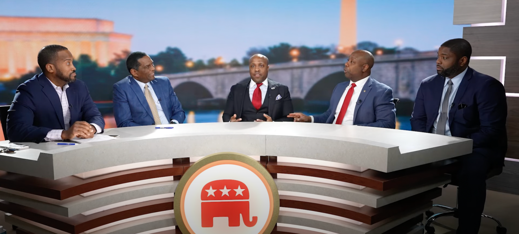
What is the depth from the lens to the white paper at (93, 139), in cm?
204.3
